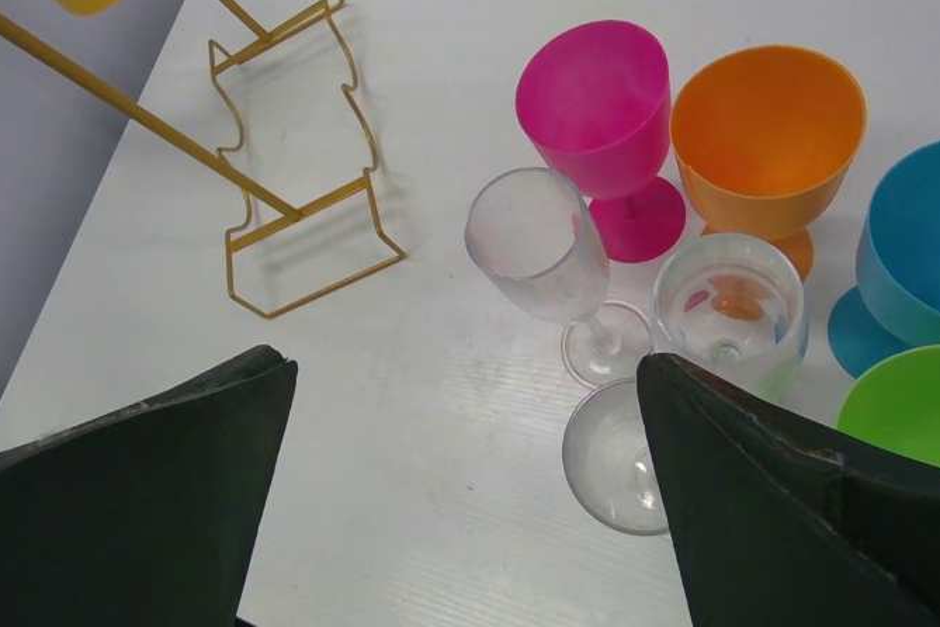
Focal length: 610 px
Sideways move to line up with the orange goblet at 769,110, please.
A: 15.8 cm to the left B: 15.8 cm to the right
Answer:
B
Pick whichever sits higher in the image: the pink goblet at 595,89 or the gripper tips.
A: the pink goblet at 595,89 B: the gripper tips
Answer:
A
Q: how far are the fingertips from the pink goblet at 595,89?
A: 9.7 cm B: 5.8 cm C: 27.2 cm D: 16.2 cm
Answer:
C
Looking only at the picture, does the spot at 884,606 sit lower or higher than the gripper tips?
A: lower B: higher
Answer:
A
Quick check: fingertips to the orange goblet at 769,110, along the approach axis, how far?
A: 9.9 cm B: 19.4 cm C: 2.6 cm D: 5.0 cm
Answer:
B
